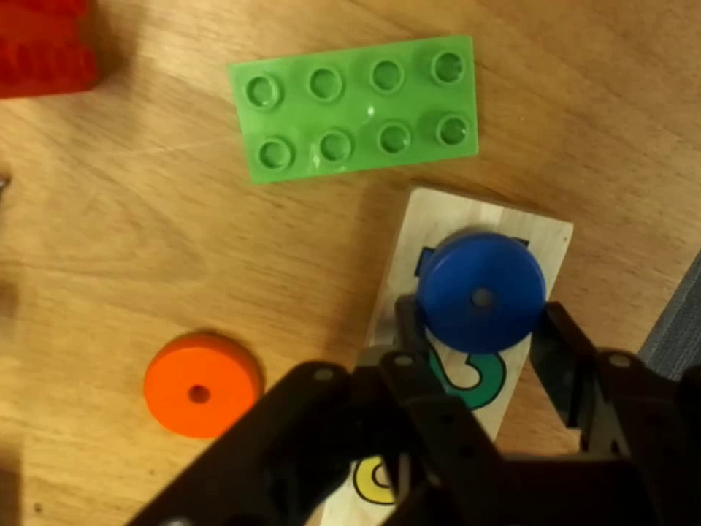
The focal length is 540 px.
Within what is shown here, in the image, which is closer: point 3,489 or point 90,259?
point 90,259

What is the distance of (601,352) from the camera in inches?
5.06

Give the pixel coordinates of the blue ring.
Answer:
(480,271)

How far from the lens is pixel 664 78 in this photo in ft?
0.529

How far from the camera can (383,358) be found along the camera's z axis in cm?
12.7

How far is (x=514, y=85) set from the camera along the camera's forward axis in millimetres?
161

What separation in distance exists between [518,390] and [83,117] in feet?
0.565

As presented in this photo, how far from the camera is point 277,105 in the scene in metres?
0.144

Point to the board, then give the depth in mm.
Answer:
(458, 209), 160 mm

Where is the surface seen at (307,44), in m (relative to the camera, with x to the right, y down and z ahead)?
(-0.012, -0.064, 0.157)

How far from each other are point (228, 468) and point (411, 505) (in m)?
0.031

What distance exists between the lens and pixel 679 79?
0.162 m

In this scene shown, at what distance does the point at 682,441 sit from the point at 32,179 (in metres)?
0.182

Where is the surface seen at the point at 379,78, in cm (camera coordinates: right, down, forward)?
(0.8, -4.9, 14.1)

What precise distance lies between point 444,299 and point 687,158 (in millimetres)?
96

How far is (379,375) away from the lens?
0.408 ft

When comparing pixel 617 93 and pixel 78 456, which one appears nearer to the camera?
pixel 617 93

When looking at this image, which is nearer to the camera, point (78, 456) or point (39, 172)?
point (39, 172)

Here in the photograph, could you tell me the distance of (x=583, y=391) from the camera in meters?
0.131
